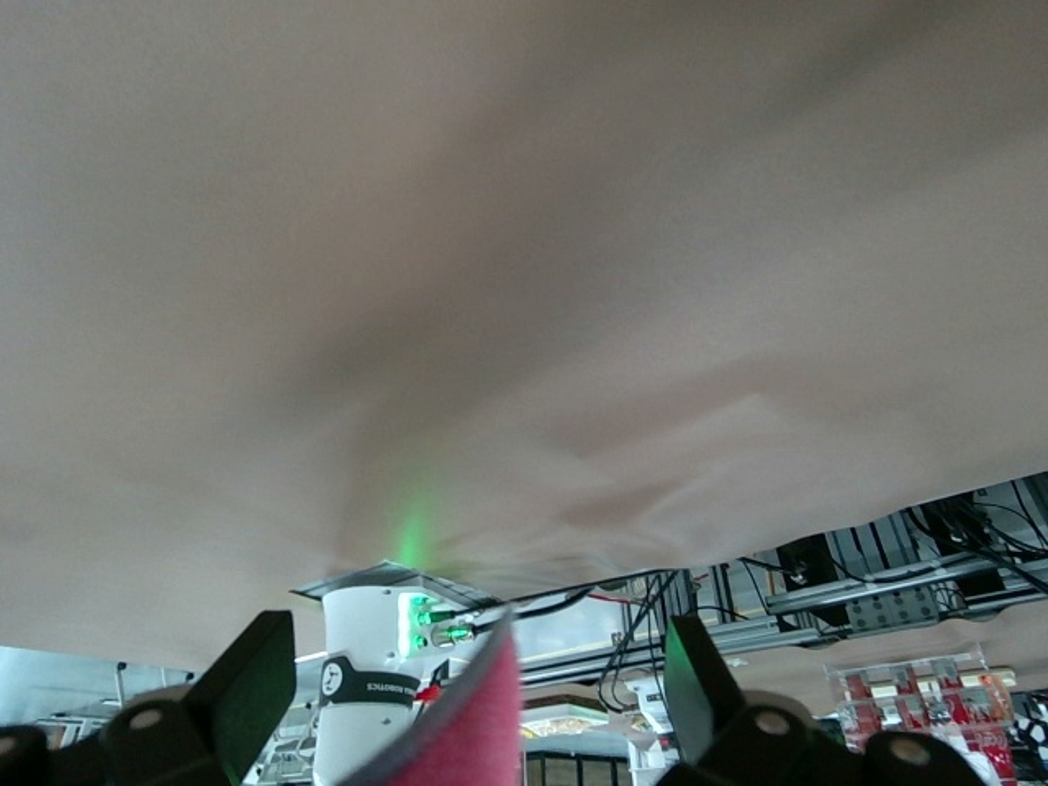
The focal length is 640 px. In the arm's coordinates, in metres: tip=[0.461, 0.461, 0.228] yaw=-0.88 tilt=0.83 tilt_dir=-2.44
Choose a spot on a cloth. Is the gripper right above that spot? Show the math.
Cloth: pixel (475, 721)
Spot straight below the gripper: (488, 125)
Gap right in the image: about -0.006 m
Gap up in the image: about -0.052 m
Image right, in the arm's axes = (cos(yaw), sin(yaw)) = (cos(-0.88), sin(-0.88)) = (0.637, -0.771)
Image up, in the arm's axes = (-sin(yaw), cos(yaw)) = (0.771, 0.637)
Move = gap right * image right + gap up * image up = -0.006 * (0.637, -0.771) + (-0.052) * (0.771, 0.637) = (-0.044, -0.028) m
New position = tip + move = (0.461, 0.461) + (-0.044, -0.028) = (0.417, 0.433) m
Length of the move = sqrt((-0.044)^2 + (-0.028)^2) = 0.052 m
Lined up (within 0.02 m)? 0.052 >= 0.02, so no
